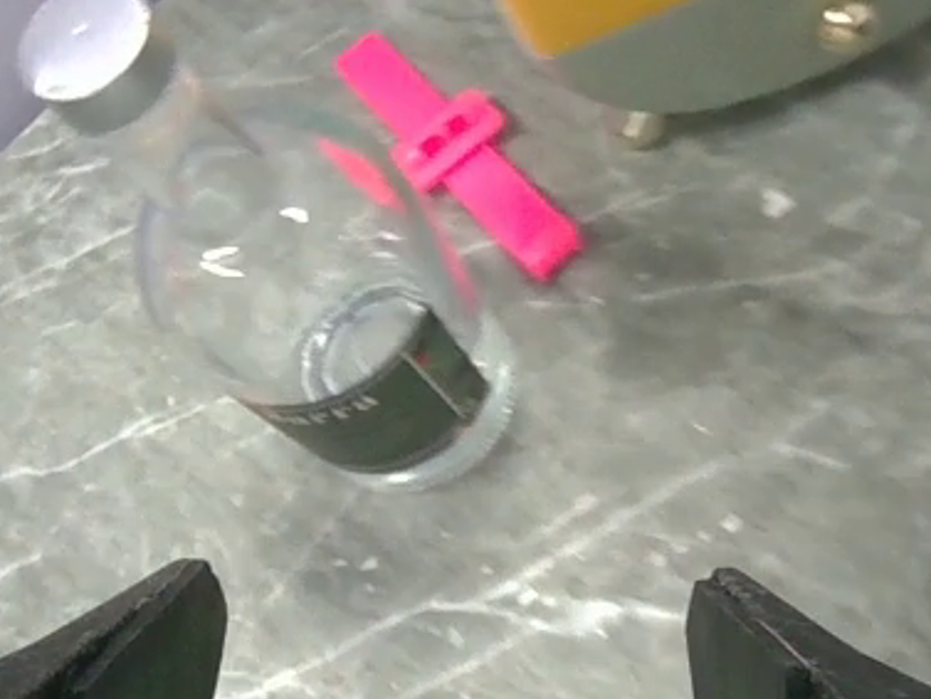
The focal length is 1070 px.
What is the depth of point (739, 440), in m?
0.414
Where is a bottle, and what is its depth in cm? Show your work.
Position in the image: (297, 267)
Endpoints: (166, 328), (363, 131)
Apparent size = sqrt((363 - 166)**2 + (328 - 131)**2) = 279 px
Actual size ~ 8.5 cm
Distance from the camera = focal length * actual size / apparent size = 1070 * 8.5 / 279 = 32.6 cm
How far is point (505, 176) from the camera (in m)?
0.463
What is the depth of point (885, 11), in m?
0.401
